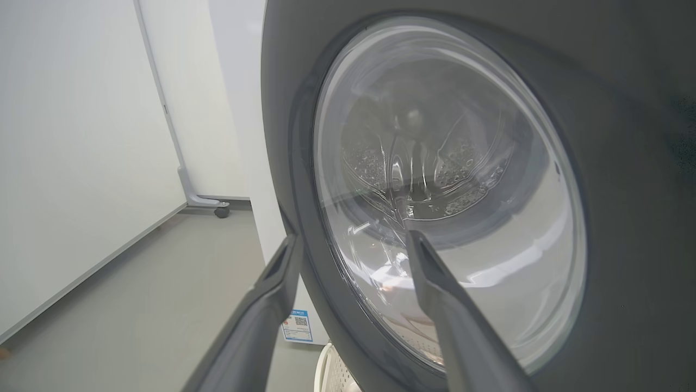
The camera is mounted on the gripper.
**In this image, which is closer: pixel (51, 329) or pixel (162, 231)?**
pixel (51, 329)

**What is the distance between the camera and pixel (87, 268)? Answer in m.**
0.807m

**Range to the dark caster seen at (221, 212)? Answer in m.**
1.140m

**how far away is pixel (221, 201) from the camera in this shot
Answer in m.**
1.172m

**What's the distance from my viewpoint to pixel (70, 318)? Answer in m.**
0.678m

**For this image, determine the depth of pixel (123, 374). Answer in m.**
0.553m

